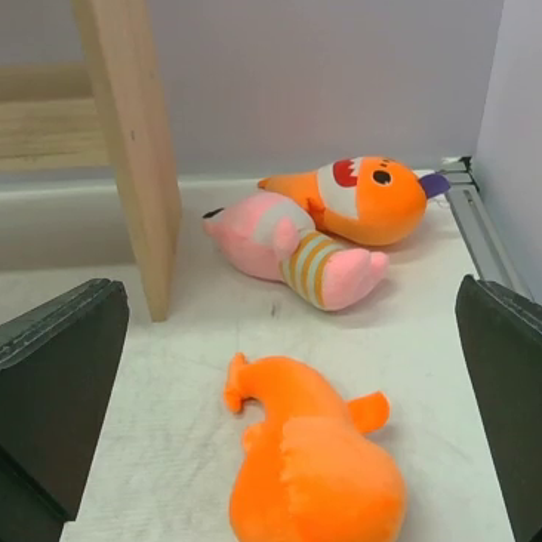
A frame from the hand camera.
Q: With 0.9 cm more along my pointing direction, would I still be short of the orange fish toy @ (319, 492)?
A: yes
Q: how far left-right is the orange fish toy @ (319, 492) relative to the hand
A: right by 0.021 m
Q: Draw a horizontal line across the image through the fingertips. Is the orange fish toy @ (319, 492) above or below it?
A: below
